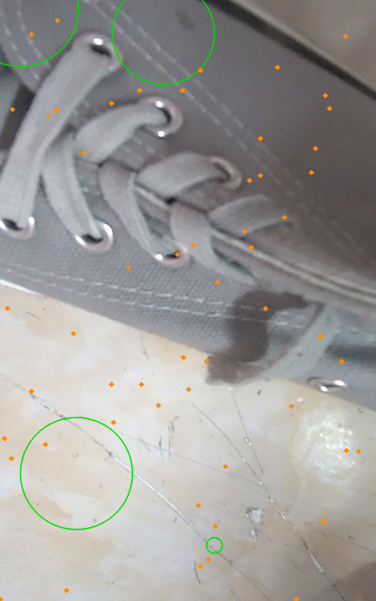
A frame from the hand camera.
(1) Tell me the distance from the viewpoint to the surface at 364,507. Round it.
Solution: 17 cm
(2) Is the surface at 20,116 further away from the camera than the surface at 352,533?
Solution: no
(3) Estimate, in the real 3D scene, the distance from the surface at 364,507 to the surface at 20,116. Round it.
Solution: 17 cm
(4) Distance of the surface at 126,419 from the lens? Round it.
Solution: 16 cm
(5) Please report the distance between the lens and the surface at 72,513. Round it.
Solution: 17 cm
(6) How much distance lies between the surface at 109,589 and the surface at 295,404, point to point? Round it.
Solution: 11 cm
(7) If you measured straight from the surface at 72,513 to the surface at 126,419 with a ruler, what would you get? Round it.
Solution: 5 cm
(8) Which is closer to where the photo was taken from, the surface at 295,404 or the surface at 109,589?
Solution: the surface at 295,404
